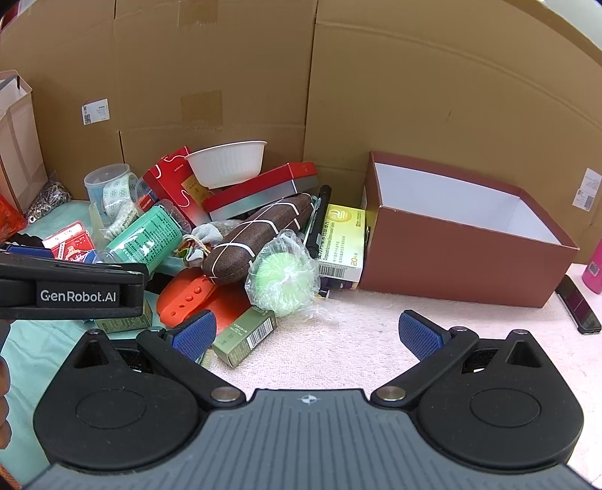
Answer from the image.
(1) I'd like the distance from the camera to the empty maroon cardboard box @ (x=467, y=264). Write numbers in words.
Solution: Twenty-eight centimetres
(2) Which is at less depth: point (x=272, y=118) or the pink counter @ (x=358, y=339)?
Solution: The pink counter @ (x=358, y=339)
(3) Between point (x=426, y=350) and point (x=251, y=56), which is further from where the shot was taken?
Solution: Point (x=251, y=56)
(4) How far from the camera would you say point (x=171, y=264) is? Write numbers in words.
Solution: Thirty-three centimetres
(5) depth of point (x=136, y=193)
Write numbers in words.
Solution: Thirty-five centimetres
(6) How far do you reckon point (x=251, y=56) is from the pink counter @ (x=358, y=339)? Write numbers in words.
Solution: Forty centimetres
